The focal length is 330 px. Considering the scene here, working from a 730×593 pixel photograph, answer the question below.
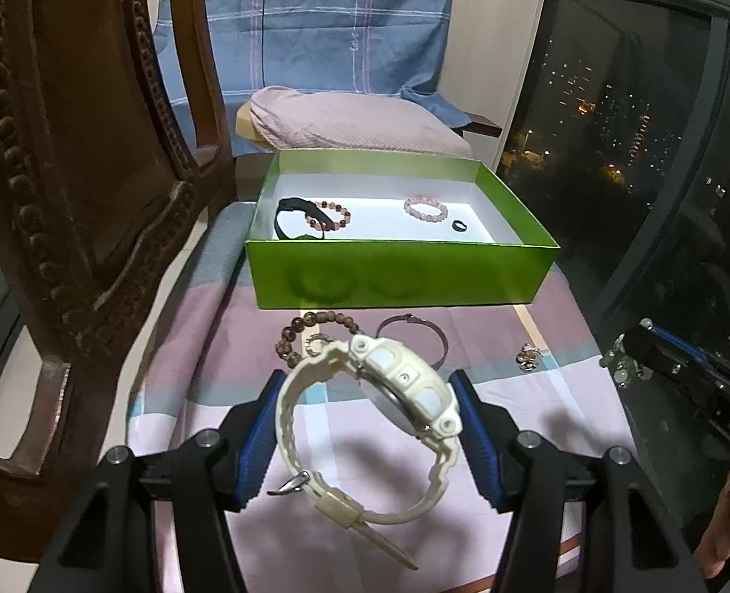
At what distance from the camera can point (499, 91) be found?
968 mm

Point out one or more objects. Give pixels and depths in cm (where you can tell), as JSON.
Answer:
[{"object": "cream-white wristwatch", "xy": [404, 379], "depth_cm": 9.4}, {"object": "black ring", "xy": [459, 226]}, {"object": "black band", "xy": [292, 216]}, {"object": "open green box", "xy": [399, 272], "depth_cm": 26.2}, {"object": "pink bead bracelet", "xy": [425, 208]}, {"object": "brown bead bracelet", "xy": [329, 214]}]

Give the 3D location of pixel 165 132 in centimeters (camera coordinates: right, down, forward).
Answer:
(-15.3, -12.5, 19.3)

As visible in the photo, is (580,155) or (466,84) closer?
(580,155)

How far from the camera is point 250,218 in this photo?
0.340 meters

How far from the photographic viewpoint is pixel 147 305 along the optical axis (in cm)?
18.1

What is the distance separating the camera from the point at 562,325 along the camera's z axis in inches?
11.58

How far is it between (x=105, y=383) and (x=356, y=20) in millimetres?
1089

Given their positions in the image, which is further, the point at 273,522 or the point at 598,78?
the point at 598,78

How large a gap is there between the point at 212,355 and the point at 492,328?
24.2 centimetres

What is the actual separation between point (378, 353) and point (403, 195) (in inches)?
14.34

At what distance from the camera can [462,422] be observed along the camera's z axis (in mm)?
94

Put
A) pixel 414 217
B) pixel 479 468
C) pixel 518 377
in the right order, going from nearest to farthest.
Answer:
pixel 479 468, pixel 518 377, pixel 414 217

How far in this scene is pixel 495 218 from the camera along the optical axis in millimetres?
378

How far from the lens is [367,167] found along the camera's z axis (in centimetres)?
39.5

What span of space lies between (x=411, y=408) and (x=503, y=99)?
1.288 metres

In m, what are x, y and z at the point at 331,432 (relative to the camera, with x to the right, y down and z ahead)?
(-0.022, 0.091, 0.205)

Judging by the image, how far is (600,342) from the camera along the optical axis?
74.3 cm
